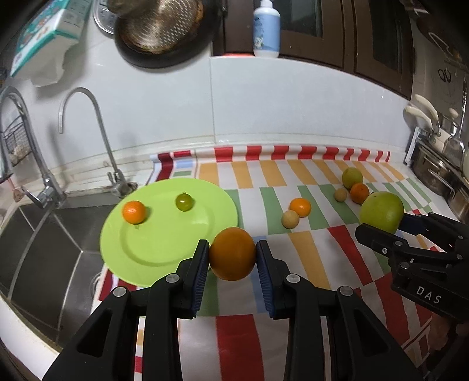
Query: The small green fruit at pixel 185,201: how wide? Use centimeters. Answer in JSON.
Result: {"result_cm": 3.0}
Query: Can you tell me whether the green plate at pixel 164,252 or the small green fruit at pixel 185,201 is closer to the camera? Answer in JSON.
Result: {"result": "green plate"}
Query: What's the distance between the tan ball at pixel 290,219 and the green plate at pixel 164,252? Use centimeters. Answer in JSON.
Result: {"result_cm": 18.3}
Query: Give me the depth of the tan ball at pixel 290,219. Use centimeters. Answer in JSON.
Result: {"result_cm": 25.0}
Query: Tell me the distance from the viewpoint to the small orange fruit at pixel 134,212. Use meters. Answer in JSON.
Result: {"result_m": 0.246}
